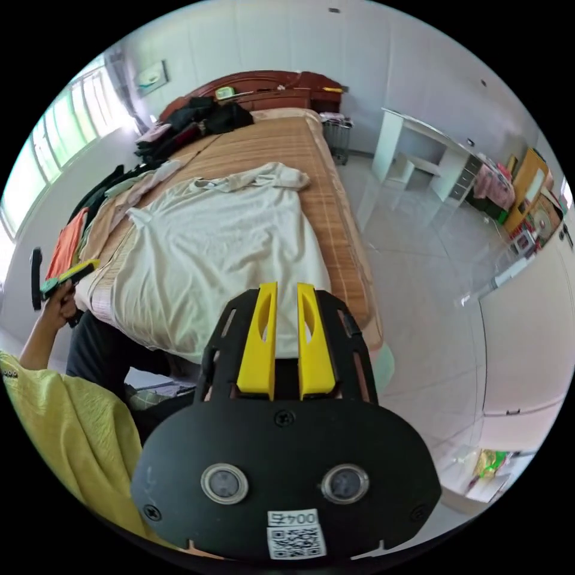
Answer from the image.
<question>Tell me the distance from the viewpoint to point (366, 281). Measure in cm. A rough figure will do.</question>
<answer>27 cm, roughly.</answer>
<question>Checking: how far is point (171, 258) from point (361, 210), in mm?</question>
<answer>The distance is about 1274 mm.</answer>
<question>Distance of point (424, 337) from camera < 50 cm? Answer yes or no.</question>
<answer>No</answer>
